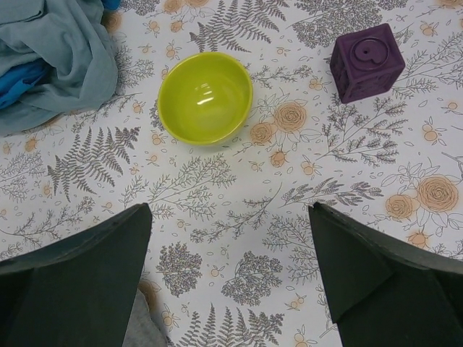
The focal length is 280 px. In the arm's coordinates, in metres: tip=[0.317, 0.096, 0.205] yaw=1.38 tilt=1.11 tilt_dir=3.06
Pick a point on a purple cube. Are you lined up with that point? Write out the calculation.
Purple cube: at (367, 63)
Going straight down, the gripper lands at: (266, 225)
Error right in the picture ~ 0.113 m
Error up in the picture ~ 0.162 m
Picture right, in the arm's axes = (cos(yaw), sin(yaw)) = (cos(1.38), sin(1.38)) = (0.190, 0.982)
Picture up, in the arm's axes = (-sin(yaw), cos(yaw)) = (-0.982, 0.190)
Move = error right * picture right + error up * picture up = 0.113 * (0.190, 0.982) + 0.162 * (-0.982, 0.190) = (-0.138, 0.142) m
Target = tip + move = (0.317, 0.096) + (-0.138, 0.142) = (0.179, 0.238) m
Length of the move = sqrt((-0.138)**2 + 0.142**2) = 0.198 m
Lined up (within 0.02 m)? 0.198 >= 0.02, so no
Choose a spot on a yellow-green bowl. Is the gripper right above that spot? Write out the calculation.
Yellow-green bowl: at (205, 99)
Going straight down, the gripper lands at: (266, 225)
Error right in the picture ~ -0.071 m
Error up in the picture ~ 0.155 m
Picture right, in the arm's axes = (cos(yaw), sin(yaw)) = (cos(1.38), sin(1.38)) = (0.190, 0.982)
Picture up, in the arm's axes = (-sin(yaw), cos(yaw)) = (-0.982, 0.190)
Move = error right * picture right + error up * picture up = -0.071 * (0.190, 0.982) + 0.155 * (-0.982, 0.190) = (-0.166, -0.040) m
Target = tip + move = (0.317, 0.096) + (-0.166, -0.040) = (0.151, 0.056) m
Length of the move = sqrt((-0.166)**2 + (-0.040)**2) = 0.171 m
Lined up (within 0.02 m)? 0.171 >= 0.02, so no
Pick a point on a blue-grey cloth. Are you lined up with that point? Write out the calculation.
Blue-grey cloth: at (60, 32)
Going straight down, the gripper lands at: (266, 225)
Error right in the picture ~ -0.234 m
Error up in the picture ~ 0.229 m
Picture right, in the arm's axes = (cos(yaw), sin(yaw)) = (cos(1.38), sin(1.38)) = (0.190, 0.982)
Picture up, in the arm's axes = (-sin(yaw), cos(yaw)) = (-0.982, 0.190)
Move = error right * picture right + error up * picture up = -0.234 * (0.190, 0.982) + 0.229 * (-0.982, 0.190) = (-0.269, -0.186) m
Target = tip + move = (0.317, 0.096) + (-0.269, -0.186) = (0.048, -0.090) m
Length of the move = sqrt((-0.269)**2 + (-0.186)**2) = 0.327 m
Lined up (within 0.02 m)? 0.327 >= 0.02, so no
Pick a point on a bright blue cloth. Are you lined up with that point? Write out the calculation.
Bright blue cloth: at (22, 77)
Going straight down, the gripper lands at: (266, 225)
Error right in the picture ~ -0.309 m
Error up in the picture ~ 0.191 m
Picture right, in the arm's axes = (cos(yaw), sin(yaw)) = (cos(1.38), sin(1.38)) = (0.190, 0.982)
Picture up, in the arm's axes = (-sin(yaw), cos(yaw)) = (-0.982, 0.190)
Move = error right * picture right + error up * picture up = -0.309 * (0.190, 0.982) + 0.191 * (-0.982, 0.190) = (-0.246, -0.267) m
Target = tip + move = (0.317, 0.096) + (-0.246, -0.267) = (0.071, -0.171) m
Length of the move = sqrt((-0.246)**2 + (-0.267)**2) = 0.363 m
Lined up (within 0.02 m)? 0.363 >= 0.02, so no
